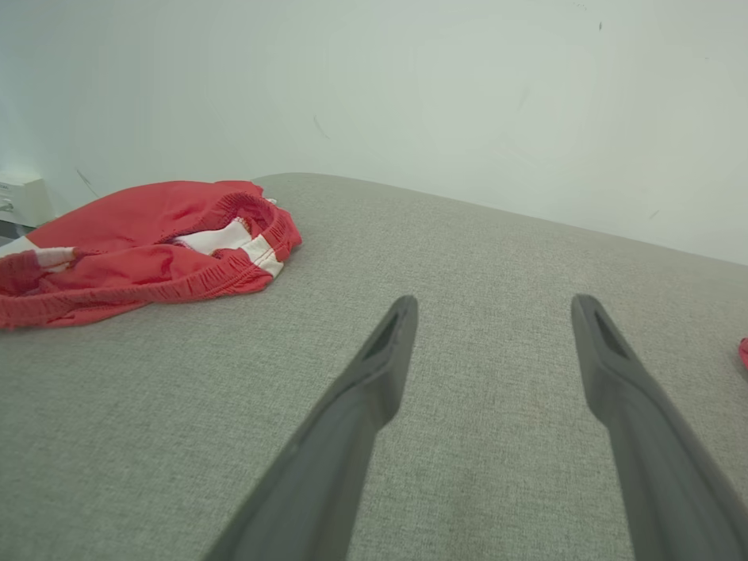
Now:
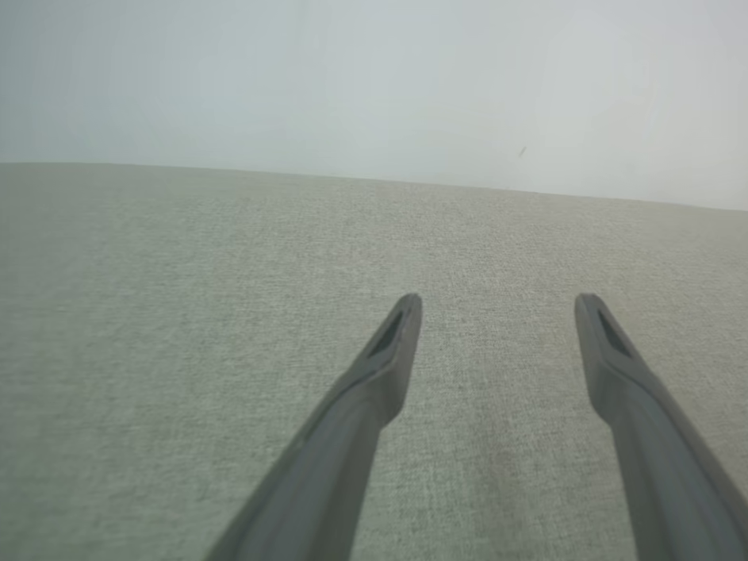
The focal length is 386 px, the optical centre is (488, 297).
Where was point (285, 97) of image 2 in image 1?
[495, 159]
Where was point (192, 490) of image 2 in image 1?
[503, 337]
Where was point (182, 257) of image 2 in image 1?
[468, 245]
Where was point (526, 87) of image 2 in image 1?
[668, 169]
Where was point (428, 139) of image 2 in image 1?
[585, 198]
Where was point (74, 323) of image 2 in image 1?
[432, 264]
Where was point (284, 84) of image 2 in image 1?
[496, 151]
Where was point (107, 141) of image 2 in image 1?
[377, 172]
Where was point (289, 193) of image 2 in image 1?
[509, 221]
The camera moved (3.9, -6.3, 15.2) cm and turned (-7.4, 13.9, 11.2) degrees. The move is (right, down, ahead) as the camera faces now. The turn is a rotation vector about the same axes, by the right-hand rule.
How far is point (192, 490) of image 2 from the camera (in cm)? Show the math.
In image 1: (503, 337)
Lens distortion: too large to triangulate
Depth by eye ≈ 11.5 cm
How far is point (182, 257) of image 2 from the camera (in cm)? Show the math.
In image 1: (468, 245)
Lens distortion: too large to triangulate
Depth by eye ≈ 19.5 cm
